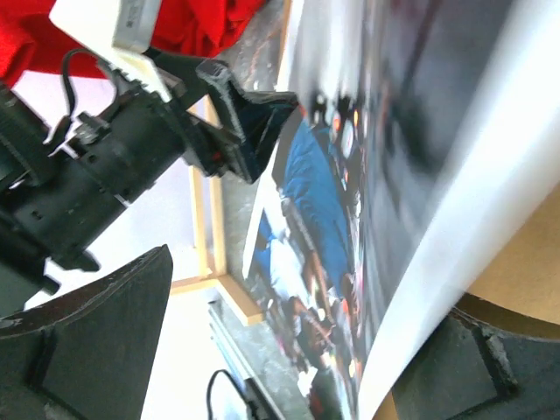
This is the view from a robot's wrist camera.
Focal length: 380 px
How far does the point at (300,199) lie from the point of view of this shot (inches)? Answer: Approximately 13.4 in
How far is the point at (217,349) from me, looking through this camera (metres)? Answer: Approximately 0.723 m
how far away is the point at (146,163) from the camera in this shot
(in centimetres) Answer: Approximately 24.3 cm
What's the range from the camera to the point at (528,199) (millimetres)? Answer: Approximately 154 mm
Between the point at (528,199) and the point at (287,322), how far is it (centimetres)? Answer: Approximately 29.1 cm
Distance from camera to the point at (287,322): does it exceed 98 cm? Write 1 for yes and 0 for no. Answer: 0
